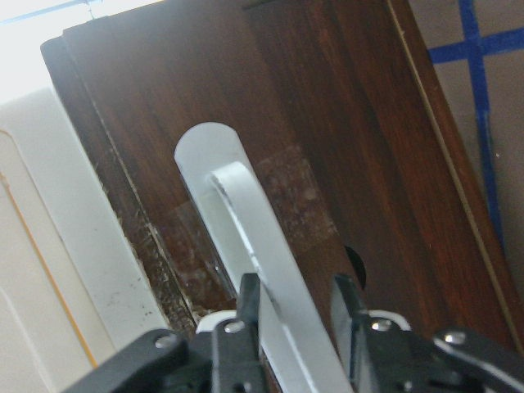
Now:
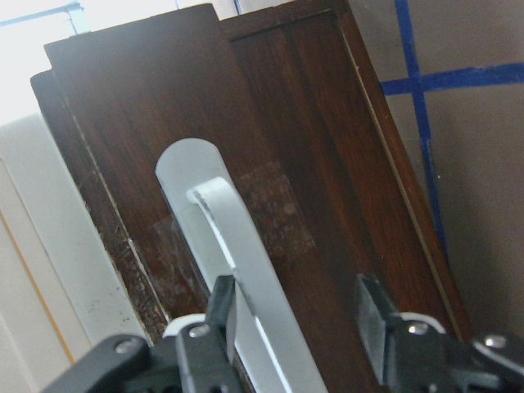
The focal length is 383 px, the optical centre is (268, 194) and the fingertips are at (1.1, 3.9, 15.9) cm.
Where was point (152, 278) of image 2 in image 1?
[174, 267]
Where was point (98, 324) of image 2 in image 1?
[118, 318]
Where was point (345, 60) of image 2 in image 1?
[388, 25]
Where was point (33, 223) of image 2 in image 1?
[47, 207]
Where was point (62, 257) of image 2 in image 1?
[78, 245]
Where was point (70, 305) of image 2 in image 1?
[88, 299]
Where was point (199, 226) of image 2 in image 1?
[218, 211]
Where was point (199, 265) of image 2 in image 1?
[218, 251]
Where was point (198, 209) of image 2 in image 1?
[216, 194]
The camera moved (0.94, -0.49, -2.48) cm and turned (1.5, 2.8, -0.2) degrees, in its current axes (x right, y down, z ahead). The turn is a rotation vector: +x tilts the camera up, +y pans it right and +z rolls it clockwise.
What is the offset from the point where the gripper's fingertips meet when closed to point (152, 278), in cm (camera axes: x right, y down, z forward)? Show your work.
Match in image 1: (174, 267)
Lens distortion: small
Corrected for the turn = (174, 267) rotated by (-1.5, -2.8, 0.2) degrees = (153, 278)
Disparity in x = 153 - 152 = 1 px, too small to triangulate
Depth ≈ 20.2 cm
Right of the camera = (x - centre x) × depth / focal length = (152 - 268) × 20.2 / 383 = -6.1 cm
Down from the camera = (y - centre y) × depth / focal length = (278 - 194) × 20.2 / 383 = 4.4 cm
Offset = (right, down, depth) - fingertips = (-6.1, 4.4, 20.2) - (1.1, 3.9, 15.9) = (-7.2, 0.5, 4.3) cm
Between the fingers? no
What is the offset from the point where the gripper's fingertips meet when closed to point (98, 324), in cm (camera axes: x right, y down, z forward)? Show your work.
Match in image 1: (118, 318)
Lens distortion: small
Corrected for the turn = (118, 318) rotated by (-1.5, -2.8, 0.2) degrees = (94, 331)
Disparity in y = 331 - 324 = 7 px, too small to triangulate
Depth ≈ 21.4 cm
Right of the camera = (x - centre x) × depth / focal length = (98 - 268) × 21.4 / 383 = -9.5 cm
Down from the camera = (y - centre y) × depth / focal length = (324 - 194) × 21.4 / 383 = 7.3 cm
Offset = (right, down, depth) - fingertips = (-9.5, 7.3, 21.4) - (1.1, 3.9, 15.9) = (-10.6, 3.4, 5.5) cm
Between the fingers? no
